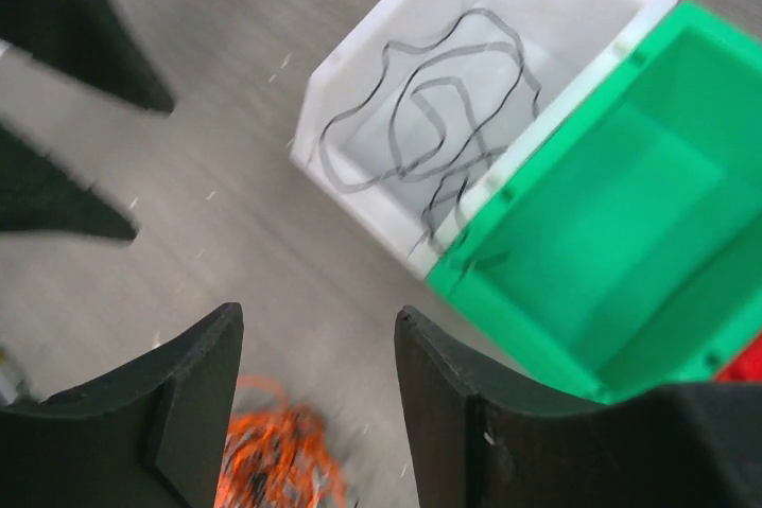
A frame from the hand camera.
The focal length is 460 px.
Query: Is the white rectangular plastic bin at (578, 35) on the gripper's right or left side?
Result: right
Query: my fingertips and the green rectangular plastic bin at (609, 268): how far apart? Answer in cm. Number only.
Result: 22.0
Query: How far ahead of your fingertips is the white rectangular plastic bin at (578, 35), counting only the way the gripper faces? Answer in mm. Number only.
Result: 198
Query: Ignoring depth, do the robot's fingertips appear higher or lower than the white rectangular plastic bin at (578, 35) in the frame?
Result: lower
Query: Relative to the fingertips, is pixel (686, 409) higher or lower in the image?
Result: lower
